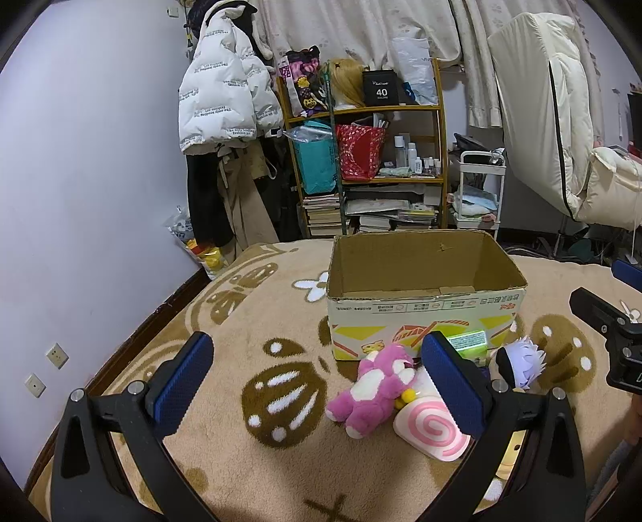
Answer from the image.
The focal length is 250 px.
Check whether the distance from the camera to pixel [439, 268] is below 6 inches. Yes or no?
No
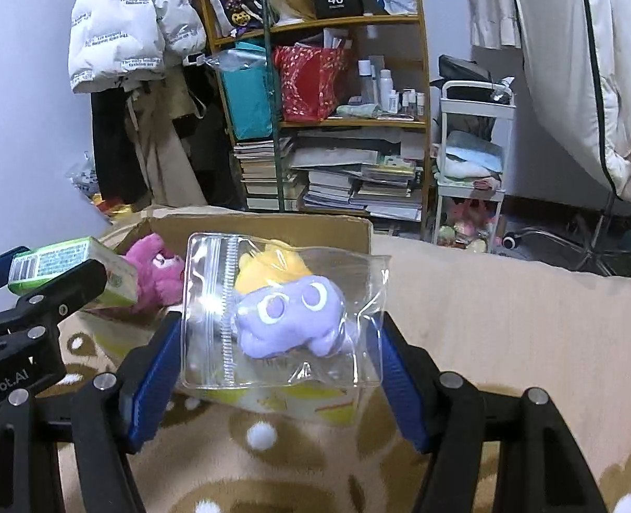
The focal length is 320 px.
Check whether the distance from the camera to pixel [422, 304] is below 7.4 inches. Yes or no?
No
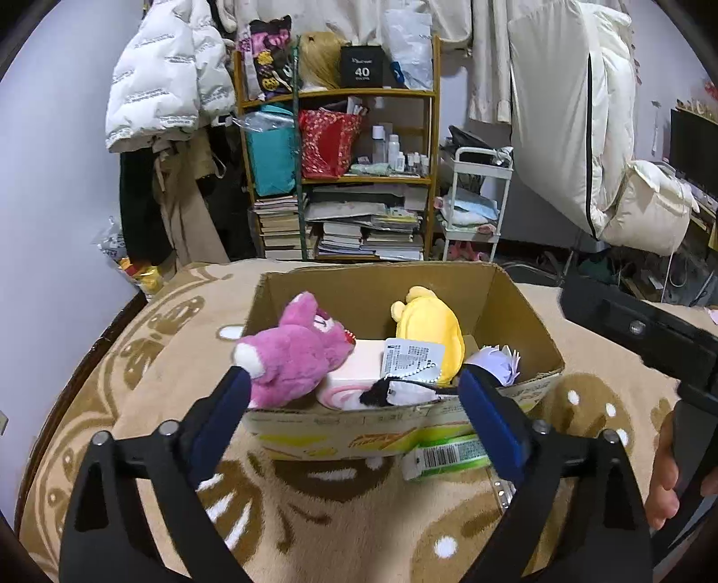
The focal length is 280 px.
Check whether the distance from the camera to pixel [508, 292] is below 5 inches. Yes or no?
No
